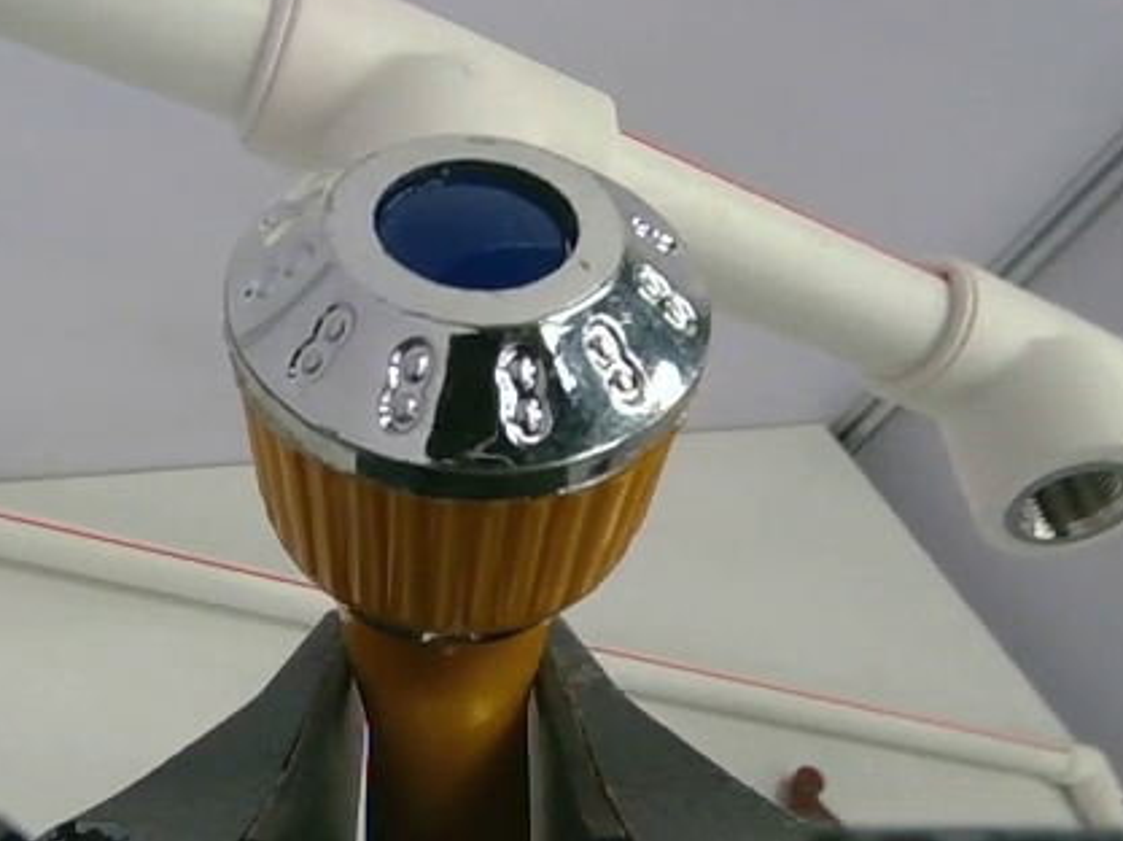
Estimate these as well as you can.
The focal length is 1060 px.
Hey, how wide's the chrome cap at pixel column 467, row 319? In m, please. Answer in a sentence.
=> The breadth of the chrome cap at pixel column 467, row 319 is about 0.043 metres.
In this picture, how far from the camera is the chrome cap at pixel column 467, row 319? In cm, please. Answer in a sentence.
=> The z-distance from the camera to the chrome cap at pixel column 467, row 319 is 8.8 centimetres.
